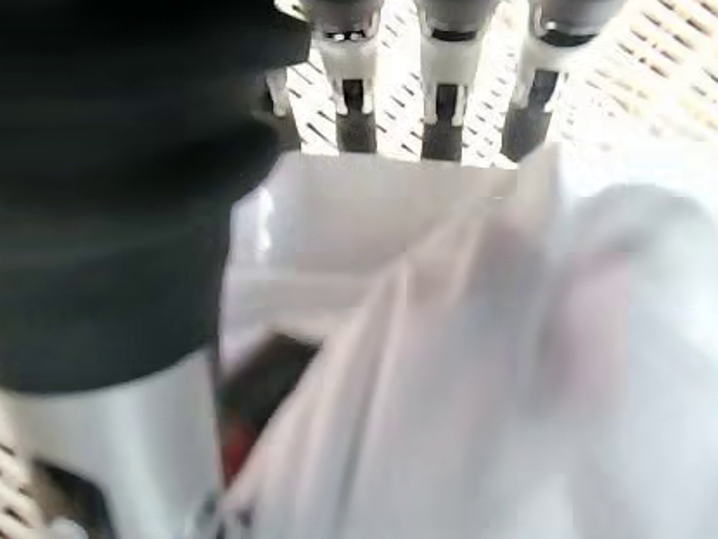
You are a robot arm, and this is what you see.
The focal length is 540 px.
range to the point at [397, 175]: 0.154 m.
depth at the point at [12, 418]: 0.069 m.
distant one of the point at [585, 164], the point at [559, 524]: The point at [585, 164].
